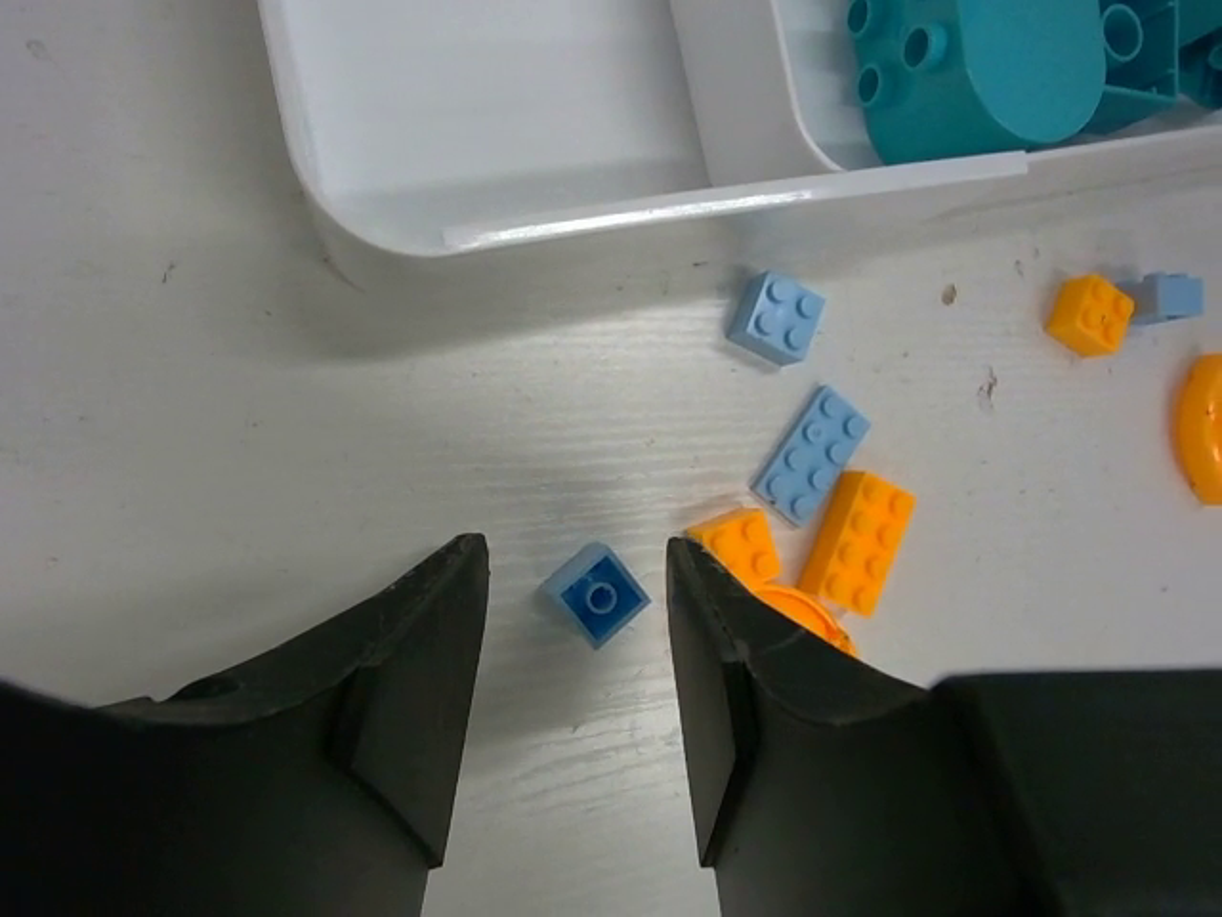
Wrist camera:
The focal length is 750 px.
Does the orange brick at pixel column 863, row 526 measure under 3 cm across? True or false?
true
To get the small blue brick at pixel column 778, row 314 to the blue lego at pixel column 799, row 476, which way does it have to go in the frame: down or up?
down
In the image, to move the orange brick at pixel column 863, row 526 to the small blue brick at pixel column 778, row 314, is the direction down or up?
up
is the small blue brick at pixel column 778, row 314 more than 3 cm across
True or false?
false
